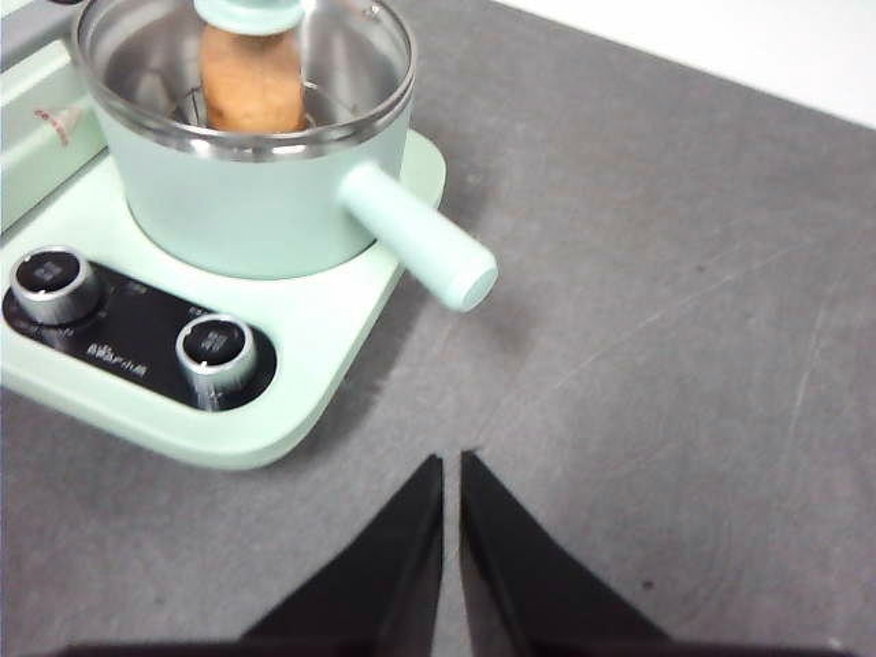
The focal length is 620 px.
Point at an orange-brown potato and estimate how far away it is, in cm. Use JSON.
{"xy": [249, 81], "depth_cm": 29.8}
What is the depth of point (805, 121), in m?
0.620
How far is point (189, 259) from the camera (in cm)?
32.5
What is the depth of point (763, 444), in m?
0.387
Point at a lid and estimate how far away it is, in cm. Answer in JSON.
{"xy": [349, 41], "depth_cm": 33.2}
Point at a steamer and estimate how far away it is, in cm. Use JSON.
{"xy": [262, 192], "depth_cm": 28.2}
